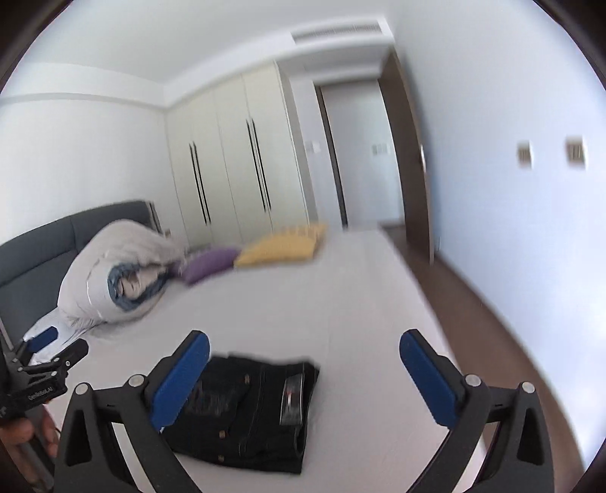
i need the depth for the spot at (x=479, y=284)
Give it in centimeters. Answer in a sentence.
The spot at (x=479, y=284) lies at roughly 143.3 centimeters from the camera.
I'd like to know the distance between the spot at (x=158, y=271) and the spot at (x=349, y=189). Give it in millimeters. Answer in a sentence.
distance from the spot at (x=158, y=271) to the spot at (x=349, y=189) is roughly 2853 millimeters
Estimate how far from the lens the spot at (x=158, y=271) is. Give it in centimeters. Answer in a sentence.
From the lens, the spot at (x=158, y=271) is about 110.1 centimeters away.
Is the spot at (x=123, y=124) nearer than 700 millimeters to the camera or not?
no
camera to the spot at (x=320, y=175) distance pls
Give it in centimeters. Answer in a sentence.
The estimated depth of the spot at (x=320, y=175) from the camera is 297.6 centimeters.
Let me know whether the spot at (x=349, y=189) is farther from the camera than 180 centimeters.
yes
